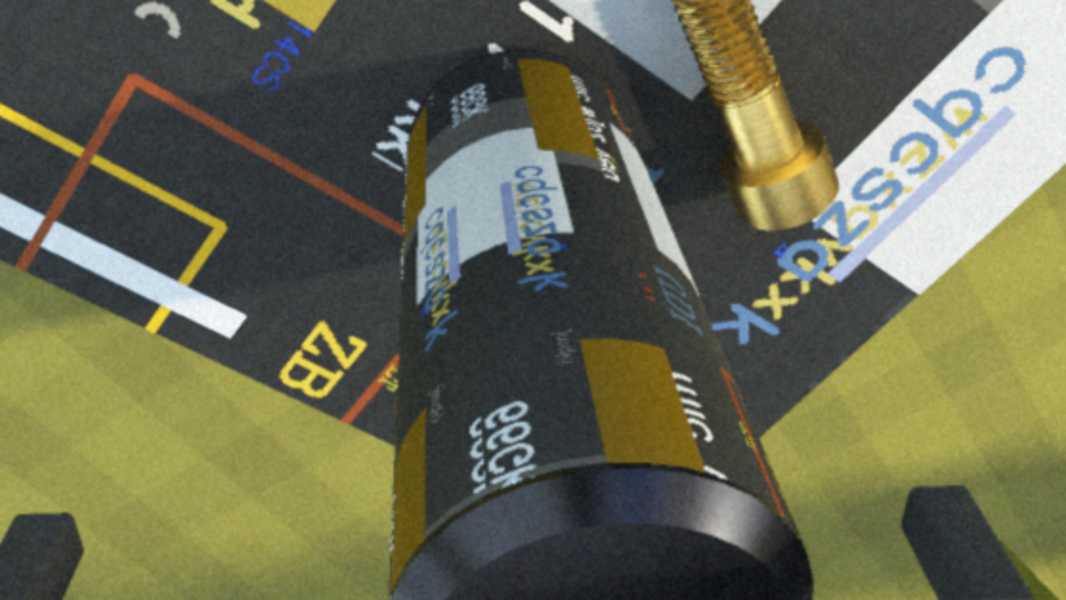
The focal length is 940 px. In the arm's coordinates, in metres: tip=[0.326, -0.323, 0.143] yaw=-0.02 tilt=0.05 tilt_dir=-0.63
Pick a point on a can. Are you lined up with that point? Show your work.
Can: pixel (566, 388)
Going straight down, the gripper lands at: (462, 109)
Gap right in the picture ~ 0.010 m
Gap up in the picture ~ 0.013 m, ignoring height (the point only appears below the landing spot because of the viewpoint)
Picture right, in the arm's axes = (cos(yaw), sin(yaw)) = (cos(-0.02), sin(-0.02)) = (1.000, -0.020)
Picture up, in the arm's axes = (-sin(yaw), cos(yaw)) = (0.020, 1.000)
Move = gap right * picture right + gap up * picture up = 0.010 * (1.000, -0.020) + 0.013 * (0.020, 1.000) = (0.010, 0.013) m
New position = tip + move = (0.326, -0.323) + (0.010, 0.013) = (0.336, -0.310) m
Distance to move = sqrt(0.010**2 + 0.013**2) = 0.016 m
Lined up (within 0.02 m)? 0.016 < 0.02, so yes
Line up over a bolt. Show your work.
Bolt: pixel (751, 106)
Going straight down, the gripper lands at: (462, 109)
Gap right in the picture ~ 0.063 m
Gap up in the picture ~ 0.005 m
Picture right, in the arm's axes = (cos(yaw), sin(yaw)) = (cos(-0.02), sin(-0.02)) = (1.000, -0.020)
Picture up, in the arm's axes = (-sin(yaw), cos(yaw)) = (0.020, 1.000)
Move = gap right * picture right + gap up * picture up = 0.063 * (1.000, -0.020) + 0.005 * (0.020, 1.000) = (0.063, 0.004) m
New position = tip + move = (0.326, -0.323) + (0.063, 0.004) = (0.389, -0.319) m
Distance to move = sqrt(0.063**2 + 0.004**2) = 0.063 m
Lined up before the move (within 0.02 m)? 0.063 >= 0.02, so no
